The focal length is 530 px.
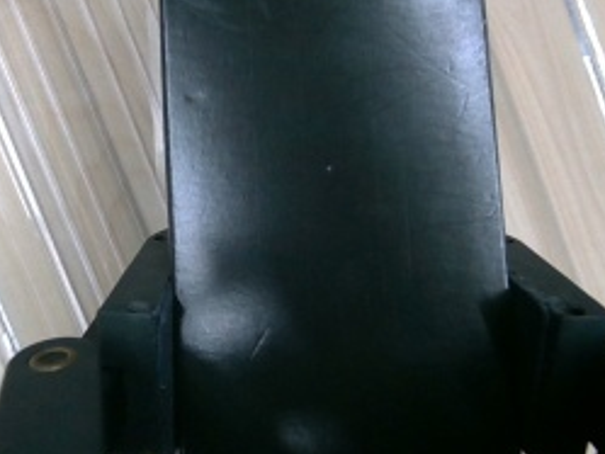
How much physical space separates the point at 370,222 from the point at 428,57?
1.05 inches

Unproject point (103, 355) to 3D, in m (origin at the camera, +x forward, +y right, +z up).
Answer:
(0.070, -0.027, -0.017)

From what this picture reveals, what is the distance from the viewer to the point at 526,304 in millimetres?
78

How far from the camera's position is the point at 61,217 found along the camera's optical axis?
0.564 feet

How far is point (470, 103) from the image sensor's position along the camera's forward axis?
0.265 feet

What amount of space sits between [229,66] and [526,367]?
62 millimetres

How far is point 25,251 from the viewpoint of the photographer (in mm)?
169

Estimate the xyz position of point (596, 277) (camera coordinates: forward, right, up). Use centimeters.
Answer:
(22.8, 12.5, -2.2)

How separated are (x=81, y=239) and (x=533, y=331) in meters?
0.145

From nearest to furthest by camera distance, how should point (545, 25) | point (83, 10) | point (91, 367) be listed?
1. point (91, 367)
2. point (83, 10)
3. point (545, 25)

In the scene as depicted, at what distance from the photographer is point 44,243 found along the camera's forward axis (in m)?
0.170

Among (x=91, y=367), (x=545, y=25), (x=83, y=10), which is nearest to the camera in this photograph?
(x=91, y=367)

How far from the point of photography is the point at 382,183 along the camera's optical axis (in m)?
0.079

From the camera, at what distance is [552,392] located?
0.073m

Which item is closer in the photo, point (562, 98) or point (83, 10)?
point (83, 10)

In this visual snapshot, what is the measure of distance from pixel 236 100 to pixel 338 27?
0.75 inches

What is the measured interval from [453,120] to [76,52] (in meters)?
0.143

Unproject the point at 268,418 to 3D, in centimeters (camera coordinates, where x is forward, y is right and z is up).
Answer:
(7.6, -0.5, -2.8)

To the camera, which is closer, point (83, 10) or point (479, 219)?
point (479, 219)

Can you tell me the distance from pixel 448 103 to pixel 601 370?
1.69 inches

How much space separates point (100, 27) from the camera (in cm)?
17.7

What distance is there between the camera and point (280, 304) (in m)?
0.078

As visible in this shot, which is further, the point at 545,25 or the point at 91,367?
the point at 545,25
